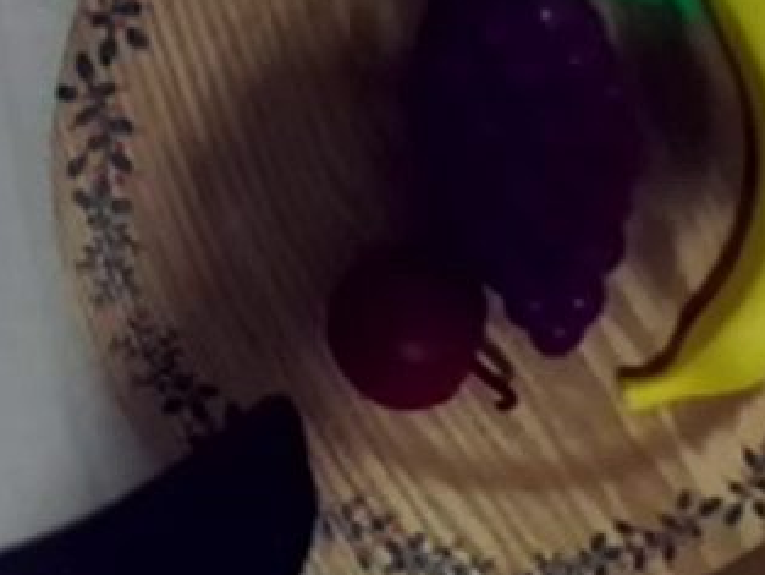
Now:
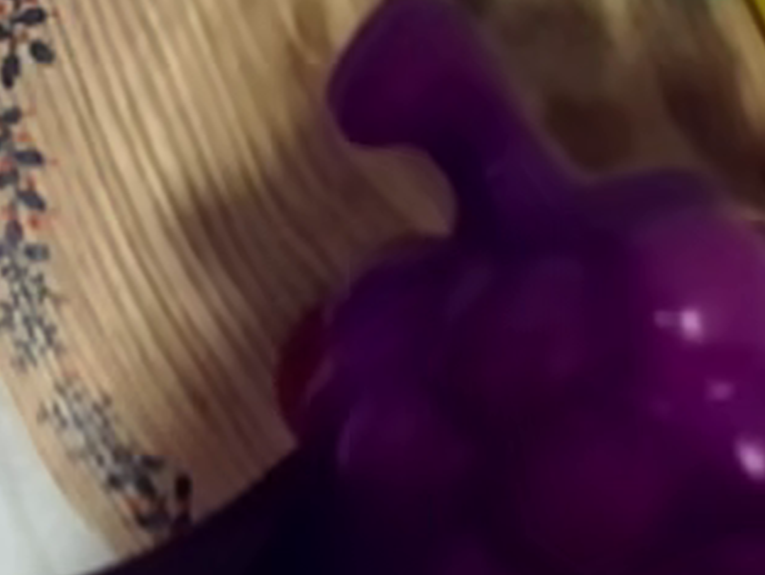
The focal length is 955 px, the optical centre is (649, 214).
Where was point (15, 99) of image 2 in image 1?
[111, 75]
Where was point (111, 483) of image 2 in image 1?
[169, 407]
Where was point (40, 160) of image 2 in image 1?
[129, 128]
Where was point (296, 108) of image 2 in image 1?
[349, 100]
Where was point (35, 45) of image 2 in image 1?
[131, 32]
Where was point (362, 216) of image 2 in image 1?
[398, 190]
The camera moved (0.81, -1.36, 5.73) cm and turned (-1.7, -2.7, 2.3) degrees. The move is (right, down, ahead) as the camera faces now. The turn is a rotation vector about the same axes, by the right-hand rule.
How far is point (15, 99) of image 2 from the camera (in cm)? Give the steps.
In image 1: (111, 75)
Lens distortion: too large to triangulate
Depth ≈ 19.9 cm
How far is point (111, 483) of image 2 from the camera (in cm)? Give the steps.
In image 1: (169, 407)
Lens distortion: too large to triangulate
Depth ≈ 21.4 cm
